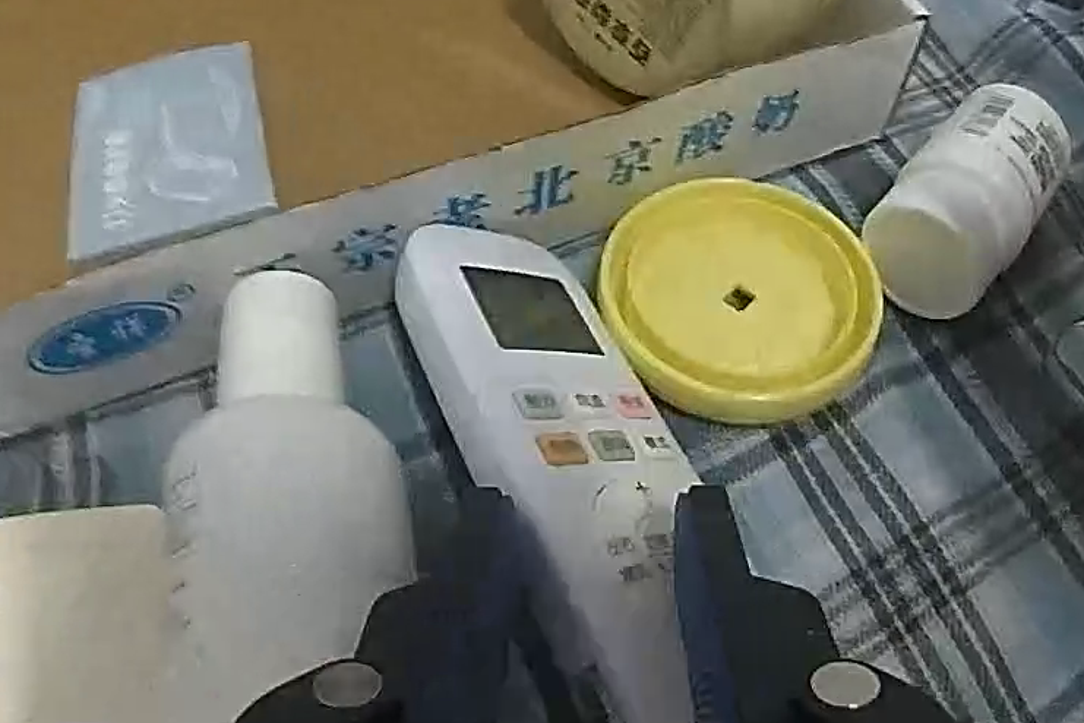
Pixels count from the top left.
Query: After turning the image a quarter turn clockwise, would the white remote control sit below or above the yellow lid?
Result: above
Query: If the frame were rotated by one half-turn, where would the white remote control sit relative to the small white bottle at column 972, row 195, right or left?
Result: right
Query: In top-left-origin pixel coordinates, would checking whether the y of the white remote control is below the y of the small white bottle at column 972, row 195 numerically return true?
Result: no
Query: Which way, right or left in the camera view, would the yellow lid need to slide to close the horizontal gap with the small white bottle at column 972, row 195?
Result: right
